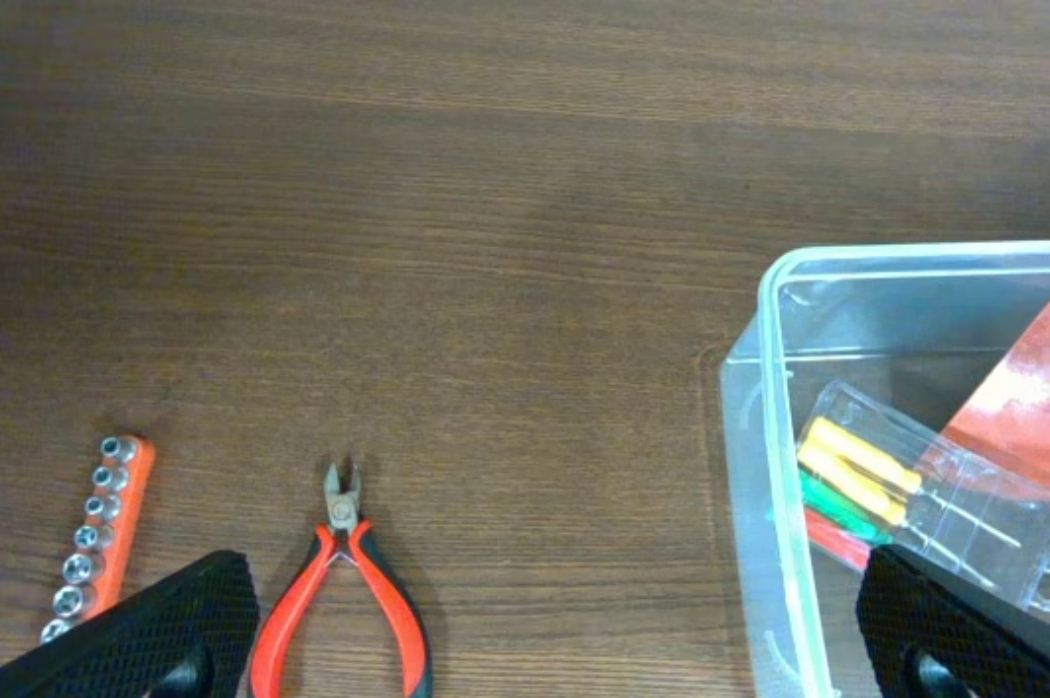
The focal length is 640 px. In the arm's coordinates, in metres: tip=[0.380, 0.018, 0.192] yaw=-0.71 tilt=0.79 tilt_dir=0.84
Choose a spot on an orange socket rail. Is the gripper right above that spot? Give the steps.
Orange socket rail: pixel (105, 543)
Going straight down, the gripper lands at: (549, 581)
Error right in the image ≈ -0.193 m
Error up in the image ≈ 0.014 m
Image right, in the arm's axes = (cos(yaw), sin(yaw)) = (cos(-0.71), sin(-0.71)) = (0.758, -0.652)
Image up, in the arm's axes = (-sin(yaw), cos(yaw)) = (0.652, 0.758)
Move = error right · image right + error up · image up = -0.193 · (0.758, -0.652) + 0.014 · (0.652, 0.758) = (-0.137, 0.136) m
Goal = tip + move = (0.380, 0.018) + (-0.137, 0.136) = (0.243, 0.154) m
Length of the move = √((-0.137)² + 0.136²) = 0.193 m
Lined up (within 0.02 m)? 0.193 ≥ 0.02, so no
